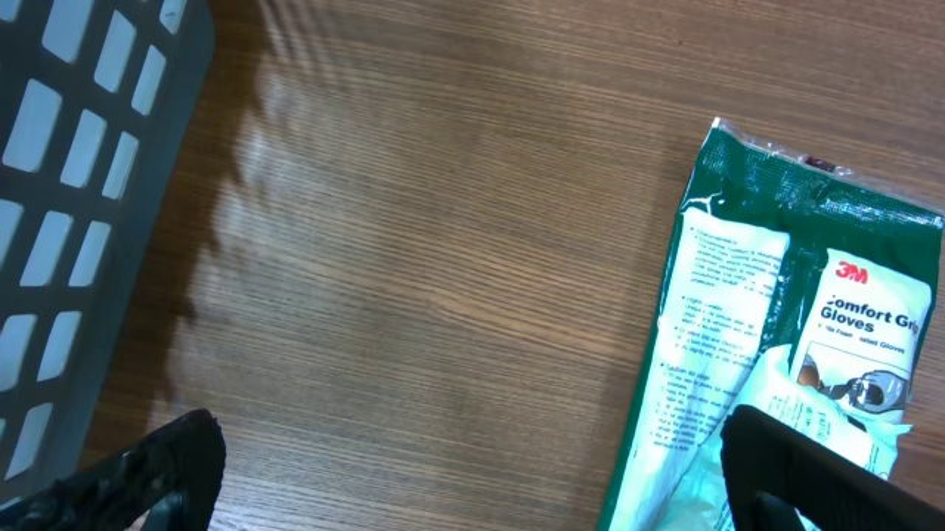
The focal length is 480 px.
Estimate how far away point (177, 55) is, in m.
0.209
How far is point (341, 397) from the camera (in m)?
0.235
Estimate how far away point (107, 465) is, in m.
0.070
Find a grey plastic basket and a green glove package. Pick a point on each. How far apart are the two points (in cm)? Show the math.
Grey plastic basket: at (104, 58), depth ≈ 16.5 cm
Green glove package: at (802, 273), depth ≈ 23.1 cm
Gap across the image ≈ 29.8 cm
Depth gap = 23.1 - 16.5 = 6.6 cm
Total distance = sqrt(gap across the image^2 + depth gap^2) = sqrt(29.8^2 + 6.6^2) = 30.5 cm
